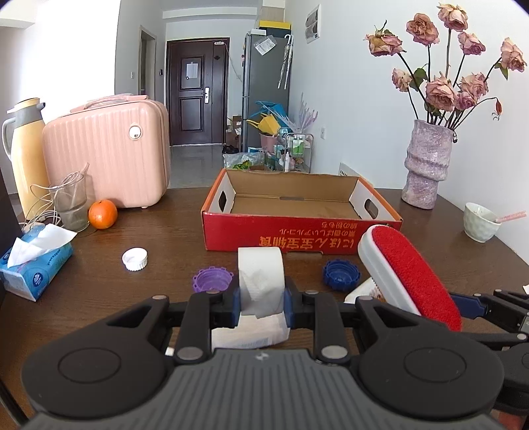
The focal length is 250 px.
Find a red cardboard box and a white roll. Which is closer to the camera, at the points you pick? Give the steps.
Red cardboard box: pixel (294, 226), depth ≈ 36.7 cm
White roll: pixel (261, 272), depth ≈ 13.1 cm
Compare the depths: 13.1 < 36.7
Closer to the camera: white roll
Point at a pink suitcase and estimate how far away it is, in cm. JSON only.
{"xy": [120, 133], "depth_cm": 40.9}
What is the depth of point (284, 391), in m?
0.045
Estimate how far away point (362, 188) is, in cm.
53.4
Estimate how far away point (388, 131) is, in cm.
103.0
